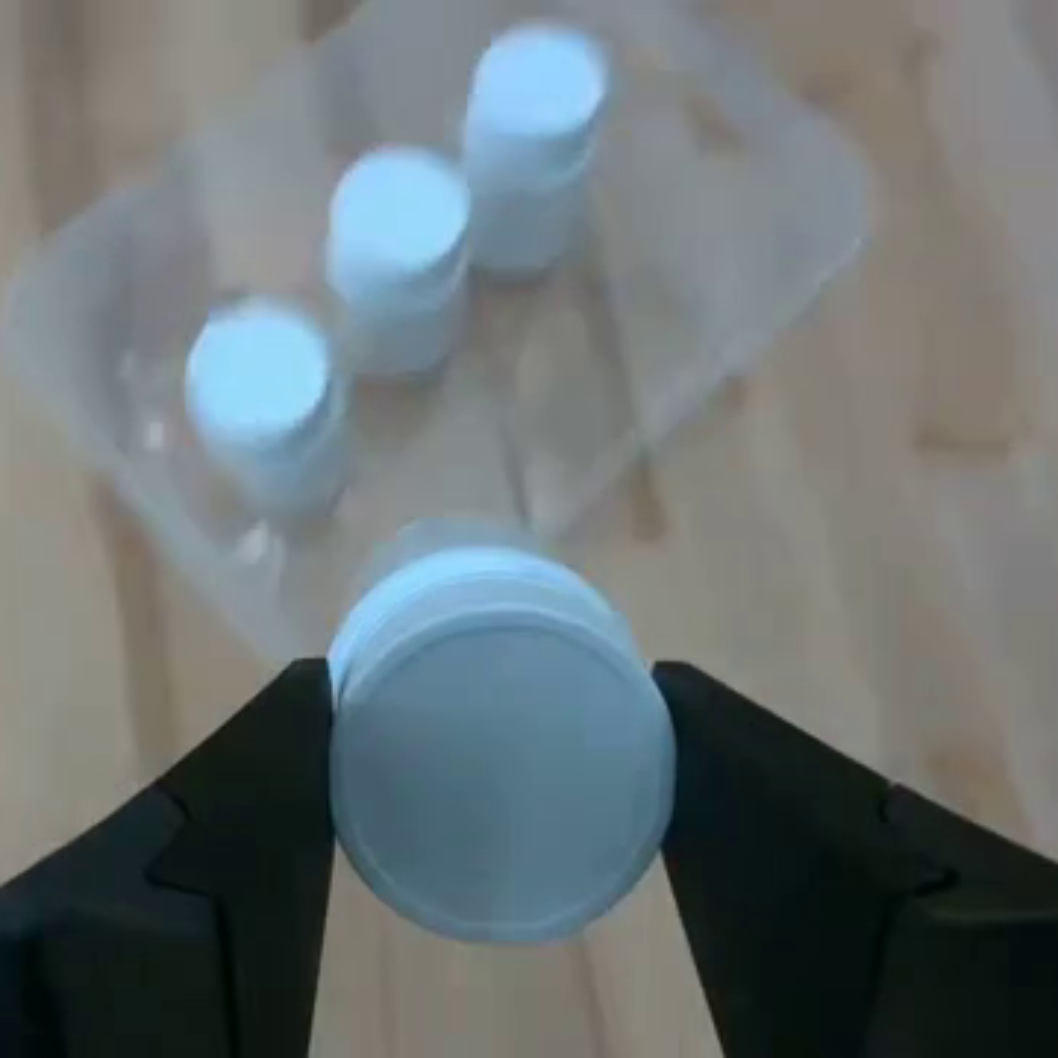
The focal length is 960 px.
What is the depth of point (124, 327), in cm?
33.3
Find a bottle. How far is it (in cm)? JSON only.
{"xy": [545, 77], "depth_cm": 26.9}
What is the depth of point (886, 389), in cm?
33.2
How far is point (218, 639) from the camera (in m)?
0.312
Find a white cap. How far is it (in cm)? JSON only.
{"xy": [504, 753], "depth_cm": 9.9}
